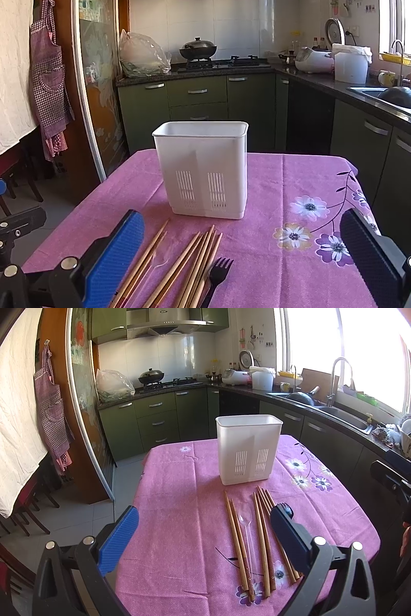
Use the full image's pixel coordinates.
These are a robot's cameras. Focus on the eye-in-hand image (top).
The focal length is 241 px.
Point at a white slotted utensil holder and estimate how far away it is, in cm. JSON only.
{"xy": [204, 168], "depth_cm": 36.1}
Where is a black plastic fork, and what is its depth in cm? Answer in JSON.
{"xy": [212, 287], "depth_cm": 27.2}
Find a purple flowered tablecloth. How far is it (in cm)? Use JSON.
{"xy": [292, 299], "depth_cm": 25.2}
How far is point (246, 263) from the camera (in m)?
0.314
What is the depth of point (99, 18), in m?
1.304
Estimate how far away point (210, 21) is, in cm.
208.2
